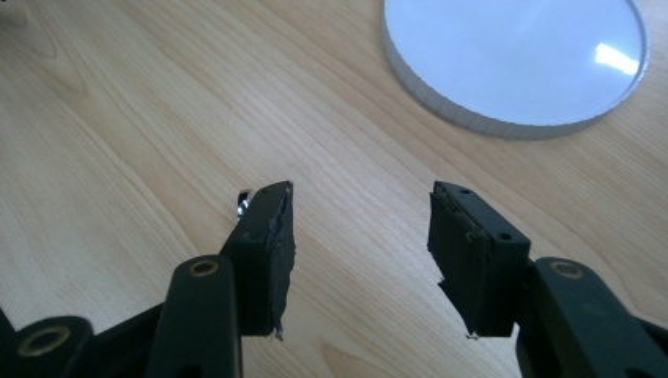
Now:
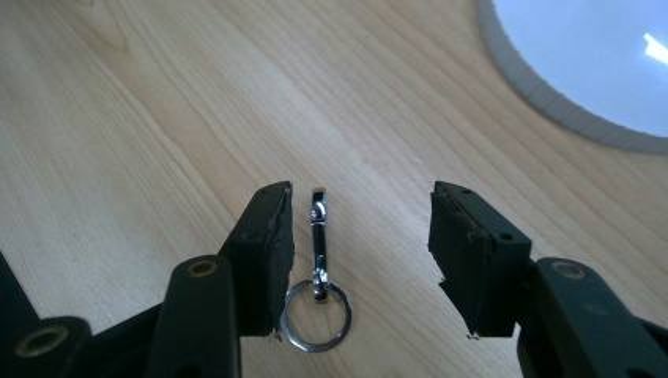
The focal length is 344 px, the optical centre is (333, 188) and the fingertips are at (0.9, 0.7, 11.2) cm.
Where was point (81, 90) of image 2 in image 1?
[46, 128]
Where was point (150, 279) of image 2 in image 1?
[108, 281]
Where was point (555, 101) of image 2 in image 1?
[443, 103]
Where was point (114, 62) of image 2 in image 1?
[75, 102]
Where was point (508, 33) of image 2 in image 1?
[400, 52]
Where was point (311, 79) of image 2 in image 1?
[243, 103]
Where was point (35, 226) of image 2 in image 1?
[7, 245]
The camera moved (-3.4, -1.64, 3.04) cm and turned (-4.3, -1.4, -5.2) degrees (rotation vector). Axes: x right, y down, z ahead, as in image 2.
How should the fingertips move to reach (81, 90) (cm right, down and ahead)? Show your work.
Same point in image 1: (46, 128)
Lens distortion: small, but there's too little parallax to triangulate reliably
Depth by eye ≈ 17.8 cm
Right of the camera ≈ -13.2 cm
Down from the camera ≈ -5.1 cm
Offset = (right, down, depth) - fingertips = (-13.2, -5.1, 17.8) - (0.9, 0.7, 11.2) = (-14.1, -5.8, 6.6) cm
Between the fingers? no
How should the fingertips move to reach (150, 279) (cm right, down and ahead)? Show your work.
Same point in image 1: (108, 281)
Lens distortion: small
Corrected for the turn = (108, 281) rotated by (4.3, 1.4, 5.2) degrees = (117, 233)
Disparity in y = 233 - 279 = -46 px
Pixels from centre = 233 - 188 = 45 px
Depth = (focal length · move down - pixels from centre · move ahead) / disparity = (344 · (-1.64) - 45 · 3.04) / (-46) = (-564.16 - 136.8) / (-46) = -700.96 / (-46) = 15.2 cm
Right of the camera = (x - centre x) · depth / focal length = (150 - 333) · 15.2 / 344 = -8.1 cm
Down from the camera = (y - centre y) · depth / focal length = (279 - 188) · 15.2 / 344 = 4.0 cm
Offset = (right, down, depth) - fingertips = (-8.1, 4.0, 15.2) - (0.9, 0.7, 11.2) = (-9.0, 3.3, 4.0) cm
Between the fingers? no
